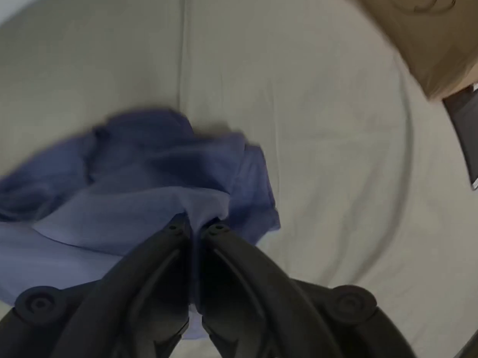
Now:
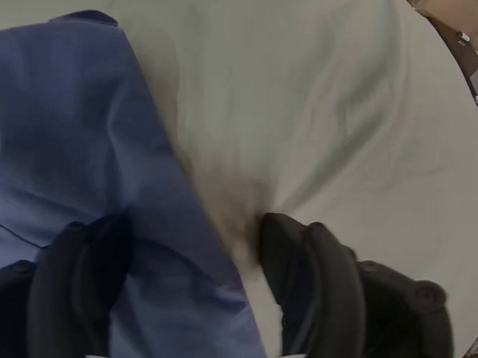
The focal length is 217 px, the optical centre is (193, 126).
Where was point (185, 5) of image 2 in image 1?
hidden
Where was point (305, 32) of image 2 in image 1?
[325, 253]
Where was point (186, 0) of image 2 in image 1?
hidden
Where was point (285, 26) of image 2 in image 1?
[310, 254]
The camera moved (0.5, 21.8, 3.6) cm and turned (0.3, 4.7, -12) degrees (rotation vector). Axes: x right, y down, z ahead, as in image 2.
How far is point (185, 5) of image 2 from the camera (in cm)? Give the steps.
Same point in image 1: hidden, so can't triangulate
Depth ≈ 14.4 cm
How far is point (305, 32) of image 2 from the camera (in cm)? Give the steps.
Same point in image 1: (325, 253)
Lens distortion: too large to triangulate
Depth ≈ 13.7 cm
